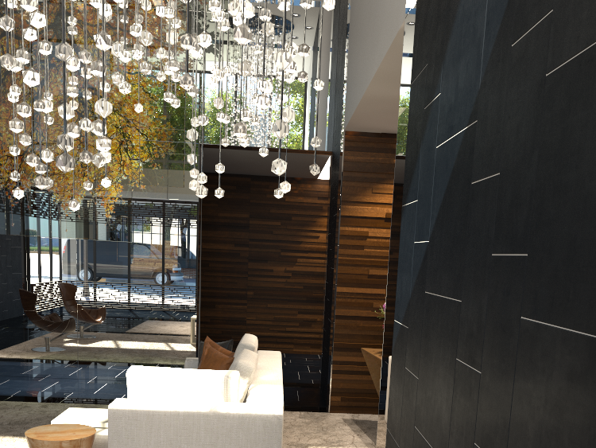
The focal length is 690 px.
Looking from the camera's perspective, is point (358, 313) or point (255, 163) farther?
point (255, 163)

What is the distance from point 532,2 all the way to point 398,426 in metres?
1.92

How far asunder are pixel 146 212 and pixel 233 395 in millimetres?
4473

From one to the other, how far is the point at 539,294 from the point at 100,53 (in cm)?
658

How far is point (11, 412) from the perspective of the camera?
20.7 ft

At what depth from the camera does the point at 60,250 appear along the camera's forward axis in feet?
26.9

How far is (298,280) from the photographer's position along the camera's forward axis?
1117cm

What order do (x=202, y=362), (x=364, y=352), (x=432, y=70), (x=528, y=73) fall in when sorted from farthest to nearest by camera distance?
(x=364, y=352) > (x=202, y=362) > (x=432, y=70) > (x=528, y=73)

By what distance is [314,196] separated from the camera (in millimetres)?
11256

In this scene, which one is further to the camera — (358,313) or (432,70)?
(358,313)

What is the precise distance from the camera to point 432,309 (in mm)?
2600

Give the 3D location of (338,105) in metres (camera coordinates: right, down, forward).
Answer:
(0.44, -1.22, 7.78)

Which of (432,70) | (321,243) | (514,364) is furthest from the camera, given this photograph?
(321,243)

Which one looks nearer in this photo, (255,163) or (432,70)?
(432,70)

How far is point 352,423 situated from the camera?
21.1 ft

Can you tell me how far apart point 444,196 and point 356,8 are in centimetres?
423

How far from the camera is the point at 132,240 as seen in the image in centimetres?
823

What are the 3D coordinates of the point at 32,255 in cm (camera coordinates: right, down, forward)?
(-310, 38, 818)

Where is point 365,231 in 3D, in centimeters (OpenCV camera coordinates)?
(67, 8, 692)

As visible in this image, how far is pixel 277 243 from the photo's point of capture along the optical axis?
11210 mm

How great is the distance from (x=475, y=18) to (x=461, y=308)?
92cm

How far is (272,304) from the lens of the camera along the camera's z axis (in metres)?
11.2

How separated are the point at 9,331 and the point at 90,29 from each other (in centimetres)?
348
